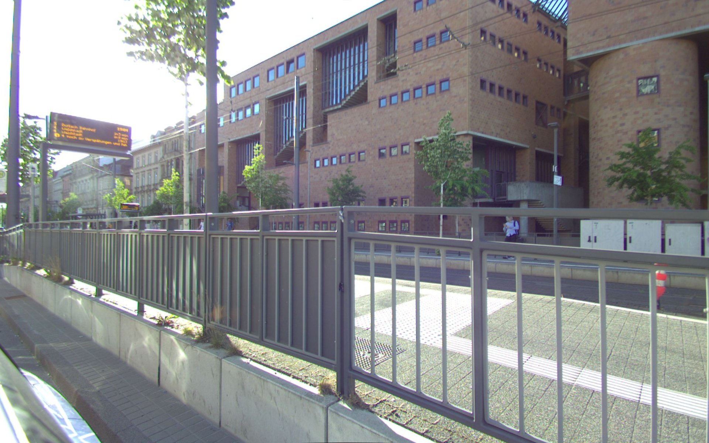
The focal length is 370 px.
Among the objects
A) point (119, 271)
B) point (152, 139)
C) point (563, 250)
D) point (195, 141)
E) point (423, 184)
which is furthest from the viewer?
point (152, 139)

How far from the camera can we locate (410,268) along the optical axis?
12.5 meters

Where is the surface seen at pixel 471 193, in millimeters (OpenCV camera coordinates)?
(7860, -1697, 23695)

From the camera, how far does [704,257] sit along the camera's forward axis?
1016 centimetres

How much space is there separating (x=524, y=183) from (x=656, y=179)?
34.8 feet

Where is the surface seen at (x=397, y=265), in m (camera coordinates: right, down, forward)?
(1.77, 1.59, 13.34)

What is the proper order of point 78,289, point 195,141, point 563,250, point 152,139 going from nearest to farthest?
point 78,289 → point 563,250 → point 195,141 → point 152,139

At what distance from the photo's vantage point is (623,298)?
287 inches

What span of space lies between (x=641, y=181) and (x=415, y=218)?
15.0 metres

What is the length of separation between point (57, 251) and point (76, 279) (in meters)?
1.42

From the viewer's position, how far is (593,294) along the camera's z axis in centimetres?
768

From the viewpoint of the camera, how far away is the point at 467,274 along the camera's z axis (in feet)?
36.3

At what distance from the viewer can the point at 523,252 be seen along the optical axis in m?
13.4

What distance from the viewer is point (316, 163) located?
127ft

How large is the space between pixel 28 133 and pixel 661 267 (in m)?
22.2

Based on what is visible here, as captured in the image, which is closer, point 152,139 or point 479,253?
point 479,253

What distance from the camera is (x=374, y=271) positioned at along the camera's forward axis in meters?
11.9

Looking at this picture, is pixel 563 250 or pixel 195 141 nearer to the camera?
pixel 563 250

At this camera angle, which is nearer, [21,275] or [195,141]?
[21,275]

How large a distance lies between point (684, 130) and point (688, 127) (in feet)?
1.42

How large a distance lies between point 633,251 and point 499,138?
2045 centimetres

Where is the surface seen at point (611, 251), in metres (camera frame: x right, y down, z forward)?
(8.16, 0.93, 11.44)

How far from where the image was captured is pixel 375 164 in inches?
1305
